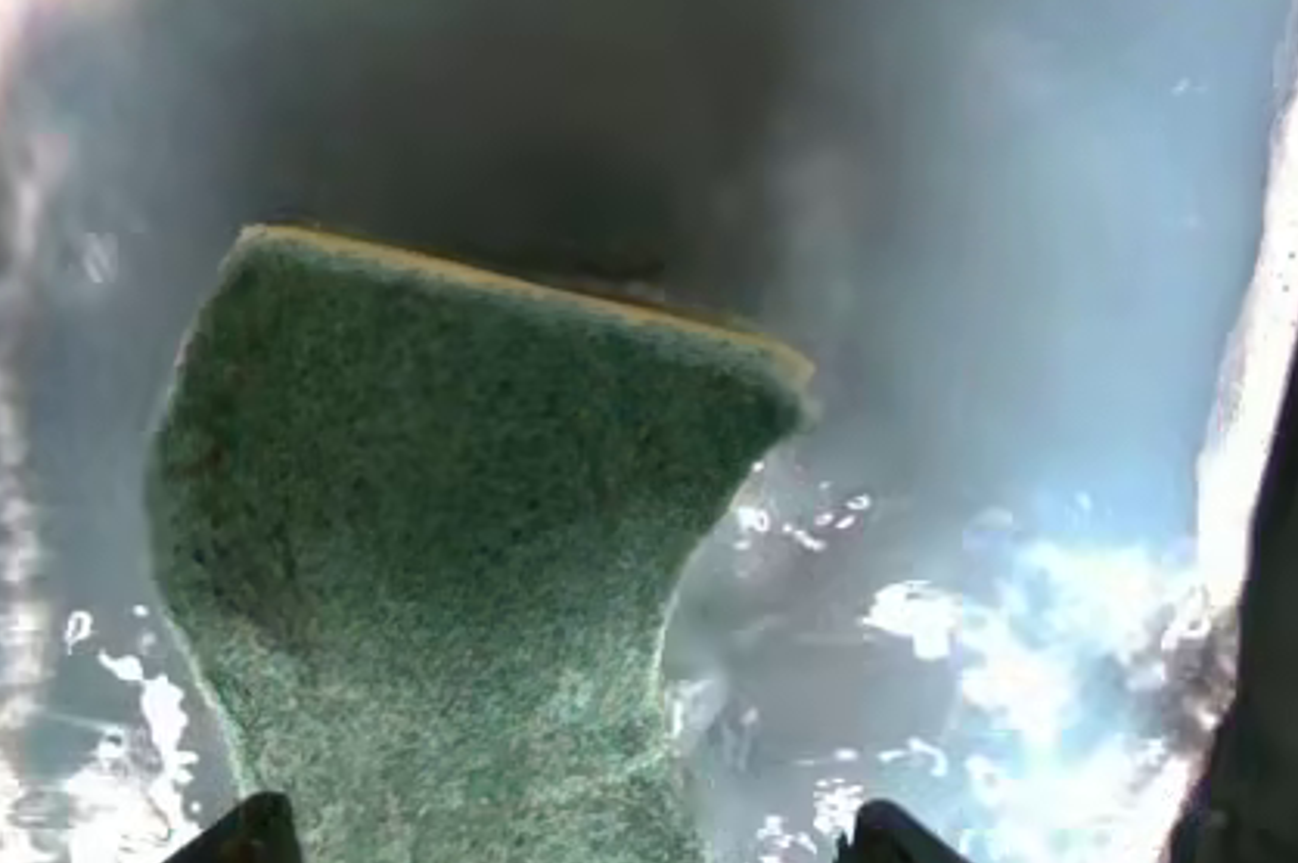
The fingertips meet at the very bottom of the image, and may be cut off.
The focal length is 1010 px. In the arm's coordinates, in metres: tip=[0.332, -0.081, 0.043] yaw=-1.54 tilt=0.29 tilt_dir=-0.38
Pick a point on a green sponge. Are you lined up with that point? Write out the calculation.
Green sponge: at (442, 619)
Going straight down, the gripper lands at: (532, 700)
Error right in the picture ~ -0.012 m
Error up in the picture ~ 0.011 m
Picture right, in the arm's axes = (cos(yaw), sin(yaw)) = (cos(-1.54), sin(-1.54)) = (0.031, -1.000)
Picture up, in the arm's axes = (-sin(yaw), cos(yaw)) = (1.000, 0.031)
Move = error right * picture right + error up * picture up = -0.012 * (0.031, -1.000) + 0.011 * (1.000, 0.031) = (0.011, 0.012) m
Goal = tip + move = (0.332, -0.081) + (0.011, 0.012) = (0.343, -0.069) m
Length of the move = sqrt(0.011**2 + 0.012**2) = 0.016 m
Lined up (within 0.02 m)? 0.016 < 0.02, so yes
